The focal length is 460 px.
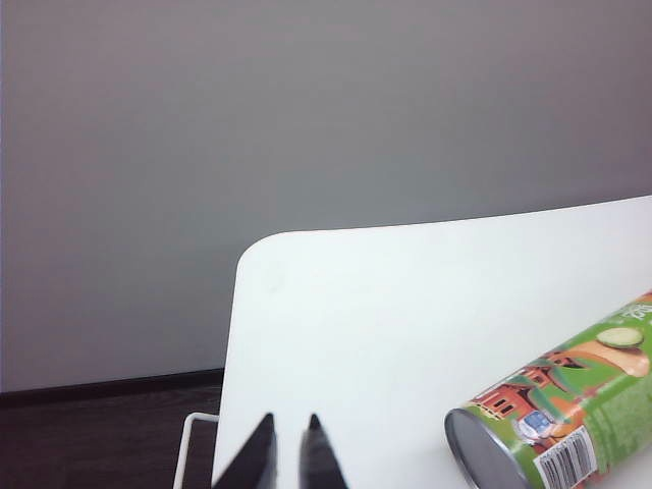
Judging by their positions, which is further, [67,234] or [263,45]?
[67,234]

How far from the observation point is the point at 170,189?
82.5 cm

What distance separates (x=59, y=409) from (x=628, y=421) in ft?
4.274

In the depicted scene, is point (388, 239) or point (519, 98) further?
point (519, 98)

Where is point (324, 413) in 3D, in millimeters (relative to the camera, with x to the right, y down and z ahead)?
(-7, 115, 319)

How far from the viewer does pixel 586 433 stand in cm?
22.4

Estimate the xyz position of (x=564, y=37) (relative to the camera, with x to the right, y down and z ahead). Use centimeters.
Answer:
(35.0, -31.8, 70.7)

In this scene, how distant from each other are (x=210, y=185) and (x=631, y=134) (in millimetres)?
750

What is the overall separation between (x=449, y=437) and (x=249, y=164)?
62.6 cm

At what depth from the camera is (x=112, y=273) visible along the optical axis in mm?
935

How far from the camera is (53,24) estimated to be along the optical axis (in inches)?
25.40

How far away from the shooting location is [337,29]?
0.677m

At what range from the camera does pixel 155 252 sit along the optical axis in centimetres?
90.9

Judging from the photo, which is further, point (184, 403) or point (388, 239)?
point (184, 403)

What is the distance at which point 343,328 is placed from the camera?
378 mm

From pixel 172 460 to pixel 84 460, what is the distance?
0.212m

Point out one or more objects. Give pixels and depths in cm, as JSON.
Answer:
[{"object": "tub", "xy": [576, 422], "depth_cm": 22.5}, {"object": "dark floor", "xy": [93, 439], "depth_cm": 109.7}]

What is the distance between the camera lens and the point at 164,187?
0.821 meters
